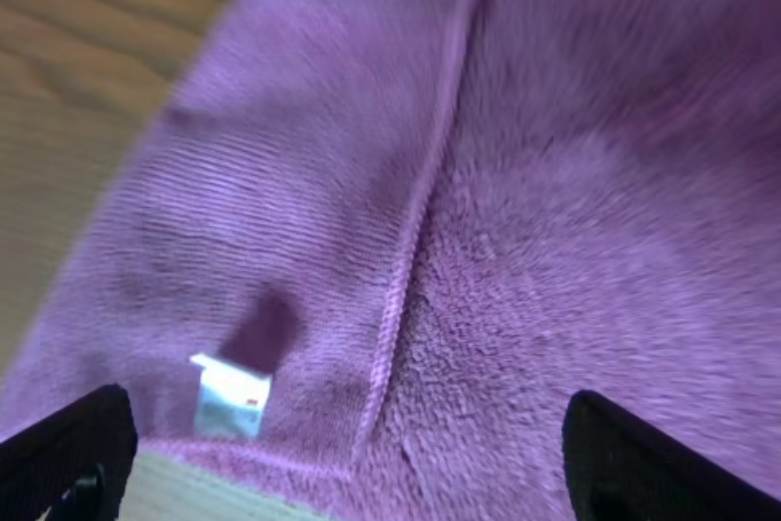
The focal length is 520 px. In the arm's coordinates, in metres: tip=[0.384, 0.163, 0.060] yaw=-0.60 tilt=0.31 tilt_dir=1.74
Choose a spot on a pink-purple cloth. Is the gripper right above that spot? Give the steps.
Pink-purple cloth: pixel (481, 199)
Going straight down, the gripper lands at: (388, 317)
Error right in the picture ≈ 0.024 m
Error up in the picture ≈ 0.034 m
Picture right, in the arm's axes = (cos(yaw), sin(yaw)) = (cos(-0.60), sin(-0.60)) = (0.825, -0.565)
Picture up, in the arm's axes = (-sin(yaw), cos(yaw)) = (0.565, 0.825)
Move = error right × picture right + error up × picture up = 0.024 × (0.825, -0.565) + 0.034 × (0.565, 0.825) = (0.039, 0.014) m
Target = tip + move = (0.384, 0.163) + (0.039, 0.014) = (0.423, 0.177) m
Distance to move = √(0.039² + 0.014²) = 0.041 m
Lined up (within 0.02 m)? 0.041 ≥ 0.02, so no
